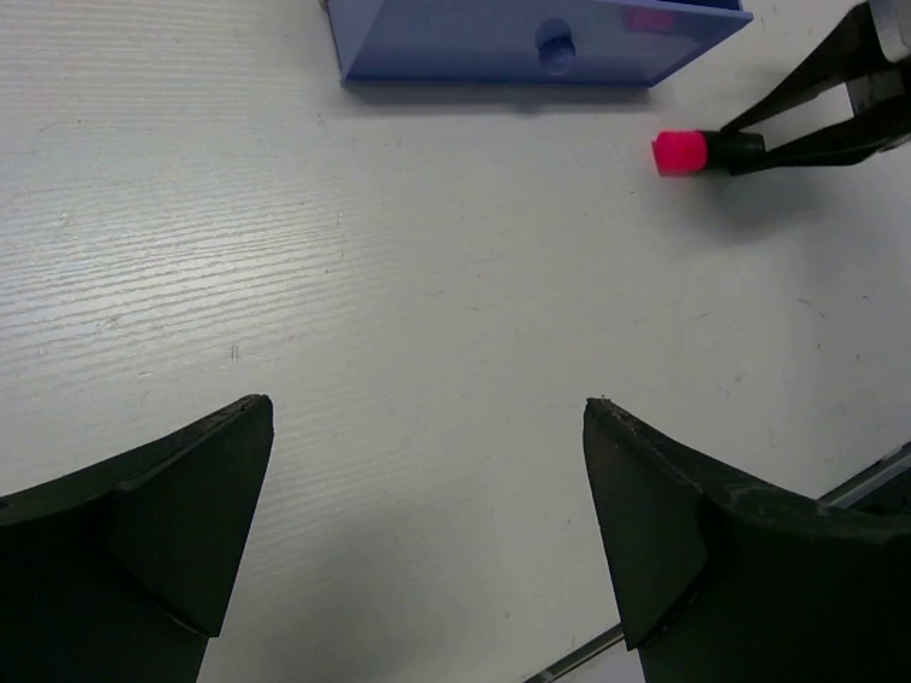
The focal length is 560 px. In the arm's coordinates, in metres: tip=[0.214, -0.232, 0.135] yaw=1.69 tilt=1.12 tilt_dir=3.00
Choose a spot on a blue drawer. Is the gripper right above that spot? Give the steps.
Blue drawer: at (628, 43)
Spot straight below the gripper: (309, 422)
Offset right in the picture ≈ 0.154 m
Offset up in the picture ≈ 0.212 m
Picture right, in the arm's axes = (cos(yaw), sin(yaw)) = (cos(1.69), sin(1.69)) = (-0.119, 0.993)
Picture up, in the arm's axes = (-sin(yaw), cos(yaw)) = (-0.993, -0.119)
Move = offset right × picture right + offset up × picture up = 0.154 × (-0.119, 0.993) + 0.212 × (-0.993, -0.119) = (-0.229, 0.128) m
Goal = tip + move = (0.214, -0.232) + (-0.229, 0.128) = (-0.015, -0.104) m
Distance to move = √((-0.229)² + 0.128²) = 0.262 m
Lined up (within 0.02 m)? 0.262 ≥ 0.02, so no
